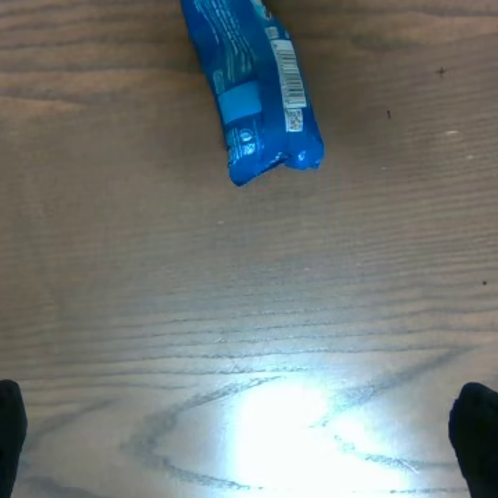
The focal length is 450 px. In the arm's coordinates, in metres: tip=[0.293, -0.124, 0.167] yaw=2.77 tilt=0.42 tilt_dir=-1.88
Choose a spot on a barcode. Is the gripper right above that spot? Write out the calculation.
Barcode: at (284, 53)
Going straight down, the gripper lands at: (241, 295)
Error right in the picture ≈ 0.021 m
Error up in the picture ≈ 0.131 m
Picture right, in the arm's axes = (cos(yaw), sin(yaw)) = (cos(2.77), sin(2.77)) = (-0.932, 0.363)
Picture up, in the arm's axes = (-sin(yaw), cos(yaw)) = (-0.363, -0.932)
Move = error right × picture right + error up × picture up = 0.021 × (-0.932, 0.363) + 0.131 × (-0.363, -0.932) = (-0.067, -0.114) m
New position = tip + move = (0.293, -0.124) + (-0.067, -0.114) = (0.226, -0.238) m
Distance to move = √((-0.067)² + (-0.114)²) = 0.132 m
Lined up (within 0.02 m)? 0.132 ≥ 0.02, so no
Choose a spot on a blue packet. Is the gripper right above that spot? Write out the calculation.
Blue packet: at (238, 35)
Going straight down, the gripper lands at: (241, 295)
Error right in the picture ≈ -0.003 m
Error up in the picture ≈ 0.140 m
Picture right, in the arm's axes = (cos(yaw), sin(yaw)) = (cos(2.77), sin(2.77)) = (-0.932, 0.363)
Picture up, in the arm's axes = (-sin(yaw), cos(yaw)) = (-0.363, -0.932)
Move = error right × picture right + error up × picture up = -0.003 × (-0.932, 0.363) + 0.140 × (-0.363, -0.932) = (-0.048, -0.132) m
New position = tip + move = (0.293, -0.124) + (-0.048, -0.132) = (0.245, -0.256) m
Distance to move = √((-0.048)² + (-0.132)²) = 0.140 m
Lined up (within 0.02 m)? 0.140 ≥ 0.02, so no
